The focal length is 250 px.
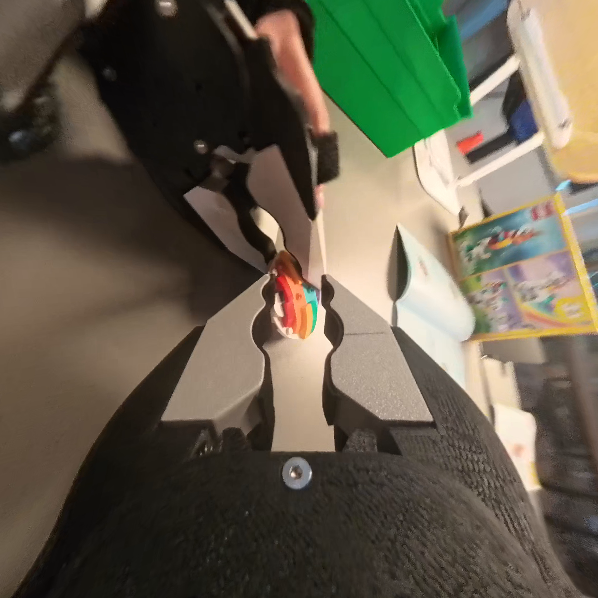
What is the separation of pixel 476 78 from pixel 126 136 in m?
1.753

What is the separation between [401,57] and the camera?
24.8 cm

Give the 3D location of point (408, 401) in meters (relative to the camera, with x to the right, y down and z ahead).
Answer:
(0.029, 0.028, 0.068)

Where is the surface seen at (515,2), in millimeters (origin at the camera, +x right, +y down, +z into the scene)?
(332, -454, 384)

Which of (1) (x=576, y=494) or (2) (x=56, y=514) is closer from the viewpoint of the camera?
(2) (x=56, y=514)

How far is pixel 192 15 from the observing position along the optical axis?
0.278ft

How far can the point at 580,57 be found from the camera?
1.113 ft

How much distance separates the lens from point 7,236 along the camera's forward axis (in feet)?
0.359

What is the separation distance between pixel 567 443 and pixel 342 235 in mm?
3052

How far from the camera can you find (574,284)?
319mm

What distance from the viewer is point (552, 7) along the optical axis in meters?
0.360

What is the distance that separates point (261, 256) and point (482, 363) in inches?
17.62

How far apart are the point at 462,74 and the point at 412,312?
0.308 metres

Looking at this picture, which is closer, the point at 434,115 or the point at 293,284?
the point at 293,284

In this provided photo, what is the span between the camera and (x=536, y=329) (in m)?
0.341

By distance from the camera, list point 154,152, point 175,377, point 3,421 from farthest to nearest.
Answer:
point 154,152 → point 3,421 → point 175,377

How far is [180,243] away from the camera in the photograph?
155mm
